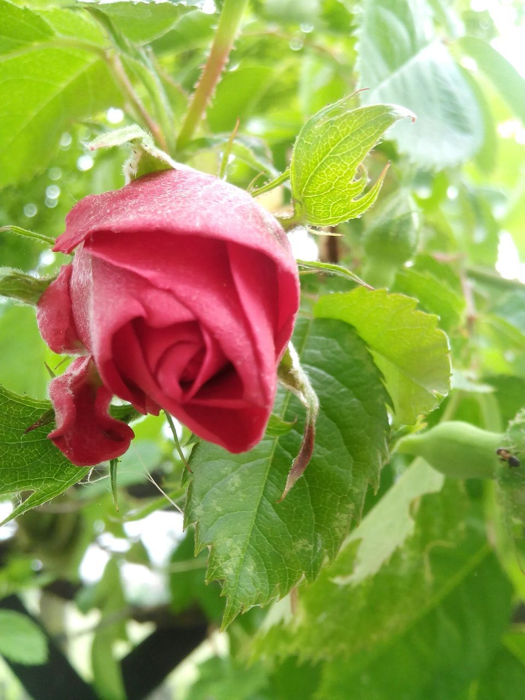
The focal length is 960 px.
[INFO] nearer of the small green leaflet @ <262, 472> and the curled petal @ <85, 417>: the curled petal
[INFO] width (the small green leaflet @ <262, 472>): 1.1 in
